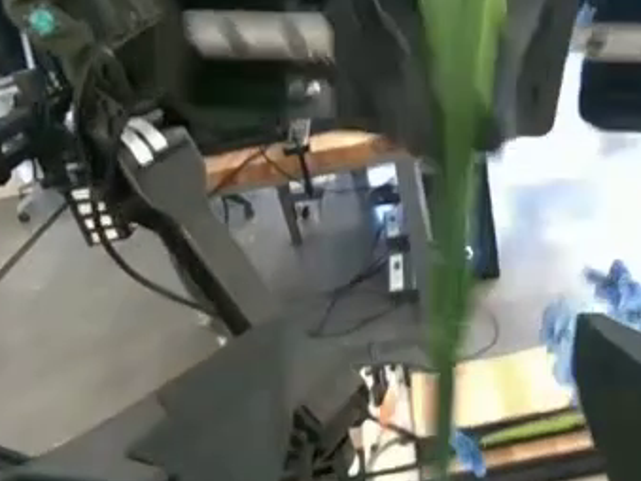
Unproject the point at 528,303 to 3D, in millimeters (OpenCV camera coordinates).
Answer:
(752, 228, 2143)

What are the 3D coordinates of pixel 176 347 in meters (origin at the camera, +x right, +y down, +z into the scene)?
(-0.526, 0.397, 2.363)

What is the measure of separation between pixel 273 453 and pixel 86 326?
9.074 ft

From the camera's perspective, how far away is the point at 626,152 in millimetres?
3002

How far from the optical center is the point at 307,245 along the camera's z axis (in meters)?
2.64

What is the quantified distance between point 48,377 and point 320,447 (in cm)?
213.6

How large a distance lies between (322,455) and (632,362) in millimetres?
514

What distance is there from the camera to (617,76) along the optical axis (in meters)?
0.20

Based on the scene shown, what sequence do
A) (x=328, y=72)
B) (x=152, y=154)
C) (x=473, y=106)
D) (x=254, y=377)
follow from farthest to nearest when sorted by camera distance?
(x=152, y=154)
(x=328, y=72)
(x=473, y=106)
(x=254, y=377)

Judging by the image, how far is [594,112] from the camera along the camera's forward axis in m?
0.20

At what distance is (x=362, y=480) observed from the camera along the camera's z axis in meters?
0.59

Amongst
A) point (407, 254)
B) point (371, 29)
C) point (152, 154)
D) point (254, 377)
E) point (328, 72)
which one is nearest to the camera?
point (254, 377)

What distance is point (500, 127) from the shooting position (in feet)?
0.43

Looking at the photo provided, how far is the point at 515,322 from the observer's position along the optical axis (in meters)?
2.07

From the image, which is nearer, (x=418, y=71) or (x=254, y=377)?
(x=254, y=377)

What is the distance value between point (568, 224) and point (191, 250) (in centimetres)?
235.1

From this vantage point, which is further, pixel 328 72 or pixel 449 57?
pixel 328 72

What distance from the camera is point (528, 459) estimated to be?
0.57m

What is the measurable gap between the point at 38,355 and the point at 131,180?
2.34 m

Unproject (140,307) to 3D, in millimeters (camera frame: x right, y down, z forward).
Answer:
(-749, 283, 2700)

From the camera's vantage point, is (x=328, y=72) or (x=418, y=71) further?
(x=328, y=72)

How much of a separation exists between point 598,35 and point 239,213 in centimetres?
289.8

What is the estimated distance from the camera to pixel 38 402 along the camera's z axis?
2272 mm
